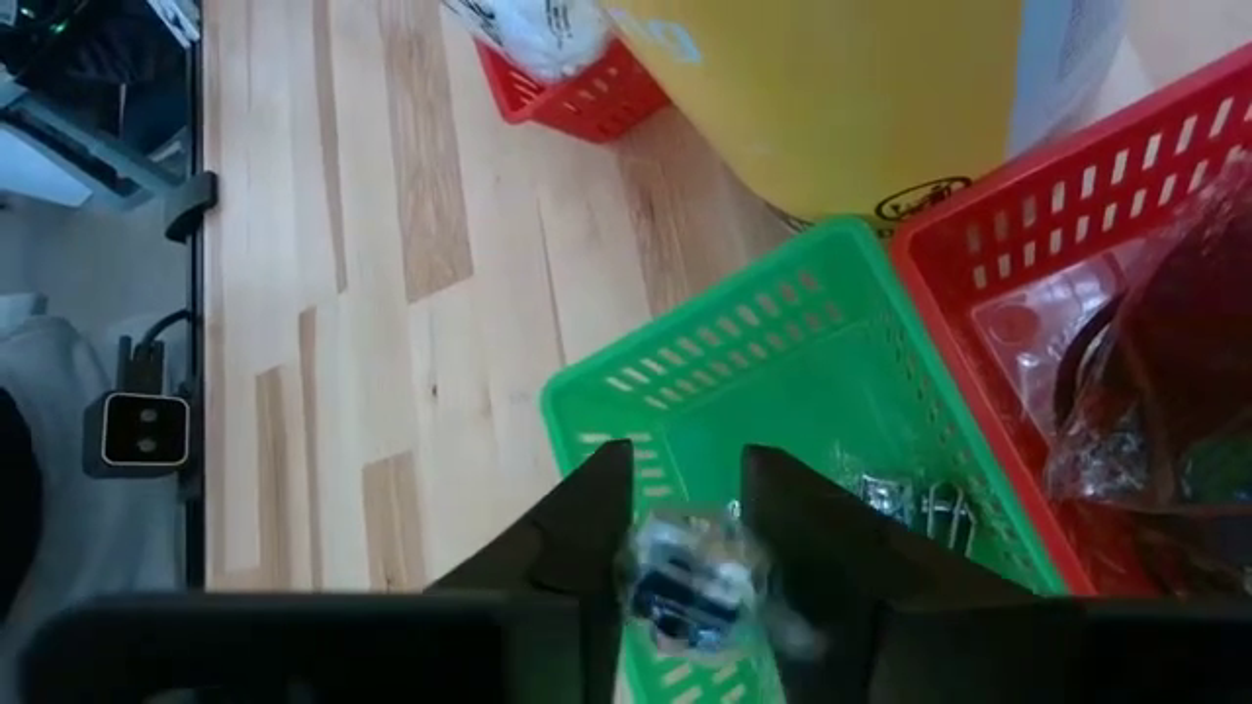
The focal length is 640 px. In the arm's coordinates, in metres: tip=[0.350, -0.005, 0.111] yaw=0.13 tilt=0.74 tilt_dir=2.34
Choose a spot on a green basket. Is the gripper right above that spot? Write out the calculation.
Green basket: at (785, 372)
Spot straight below the gripper: (831, 477)
Error right in the image ≈ -0.012 m
Error up in the image ≈ 0.037 m
Image right, in the arm's axes = (cos(yaw), sin(yaw)) = (cos(0.13), sin(0.13)) = (0.992, 0.130)
Image up, in the arm's axes = (-sin(yaw), cos(yaw)) = (-0.130, 0.992)
Move = error right × image right + error up × image up = -0.012 × (0.992, 0.130) + 0.037 × (-0.130, 0.992) = (-0.017, 0.035) m
New position = tip + move = (0.350, -0.005) + (-0.017, 0.035) = (0.333, 0.030) m
Length of the move = √((-0.017)² + 0.035²) = 0.039 m
Lined up (within 0.02 m)? 0.039 ≥ 0.02, so no
